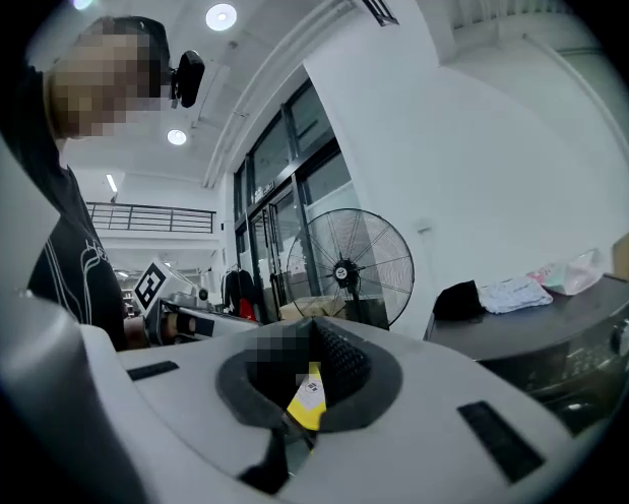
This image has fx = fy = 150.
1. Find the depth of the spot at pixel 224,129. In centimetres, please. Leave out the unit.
287.3
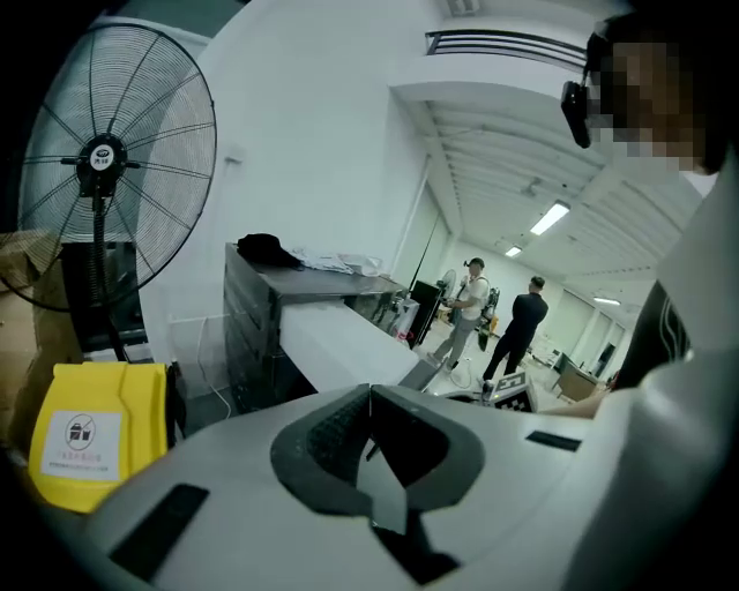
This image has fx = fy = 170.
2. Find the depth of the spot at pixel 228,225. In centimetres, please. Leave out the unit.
70.1
